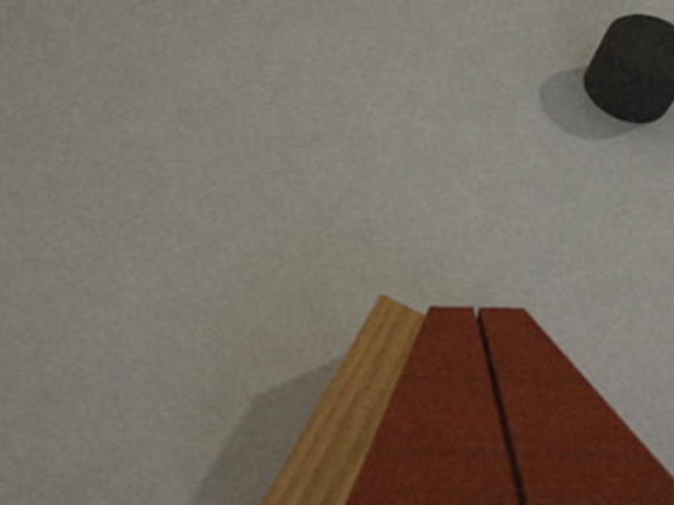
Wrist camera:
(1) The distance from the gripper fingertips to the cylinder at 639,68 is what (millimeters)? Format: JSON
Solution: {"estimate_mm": 146}
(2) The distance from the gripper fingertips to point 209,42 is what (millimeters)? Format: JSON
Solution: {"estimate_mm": 161}
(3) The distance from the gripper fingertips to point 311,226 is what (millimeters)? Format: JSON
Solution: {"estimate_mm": 97}
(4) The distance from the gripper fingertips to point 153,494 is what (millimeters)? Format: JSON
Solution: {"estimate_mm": 86}
